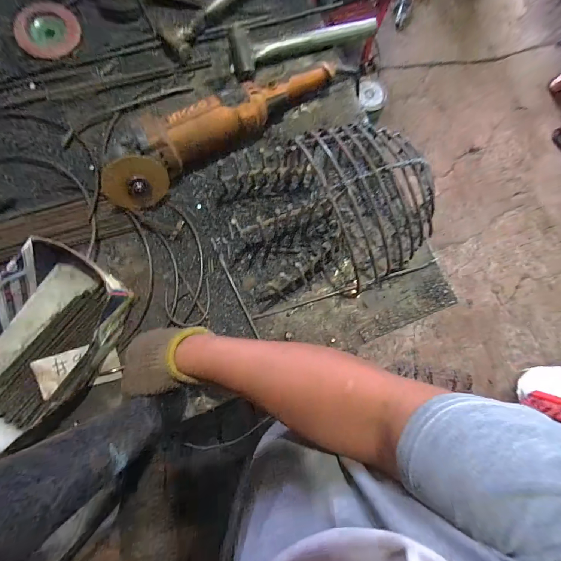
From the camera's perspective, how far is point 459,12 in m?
1.58

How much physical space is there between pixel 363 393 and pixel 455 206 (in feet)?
5.04

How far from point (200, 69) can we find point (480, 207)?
1522mm

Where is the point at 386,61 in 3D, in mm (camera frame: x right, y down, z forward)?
(556, -1141, 1492)

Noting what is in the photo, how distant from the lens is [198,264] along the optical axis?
429 mm

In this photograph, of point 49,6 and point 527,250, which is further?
point 527,250

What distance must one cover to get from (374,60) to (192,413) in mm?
1809

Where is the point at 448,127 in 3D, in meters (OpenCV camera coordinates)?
(0.874, -0.794, 1.483)

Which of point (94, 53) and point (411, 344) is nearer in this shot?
point (94, 53)

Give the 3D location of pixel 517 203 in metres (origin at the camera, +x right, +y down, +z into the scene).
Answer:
(1.270, -0.415, 1.531)

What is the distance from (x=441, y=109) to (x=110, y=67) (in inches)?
62.93

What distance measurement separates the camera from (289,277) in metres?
0.43

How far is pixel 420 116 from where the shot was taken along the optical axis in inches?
58.31

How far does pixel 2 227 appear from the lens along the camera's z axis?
1.374 feet

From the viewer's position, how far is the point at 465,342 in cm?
135.4

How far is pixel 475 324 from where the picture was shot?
1.37 m

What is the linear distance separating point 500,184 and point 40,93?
176.5 cm

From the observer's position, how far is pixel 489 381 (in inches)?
51.54

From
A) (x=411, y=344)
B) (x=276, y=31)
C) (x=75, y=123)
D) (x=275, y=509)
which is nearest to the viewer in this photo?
(x=275, y=509)

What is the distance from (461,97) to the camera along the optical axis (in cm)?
146.4

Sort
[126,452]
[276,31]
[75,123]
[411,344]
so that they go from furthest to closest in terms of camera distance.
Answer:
[411,344] → [276,31] → [75,123] → [126,452]

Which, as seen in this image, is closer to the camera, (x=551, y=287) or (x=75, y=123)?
(x=75, y=123)

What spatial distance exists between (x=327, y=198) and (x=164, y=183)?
241 millimetres
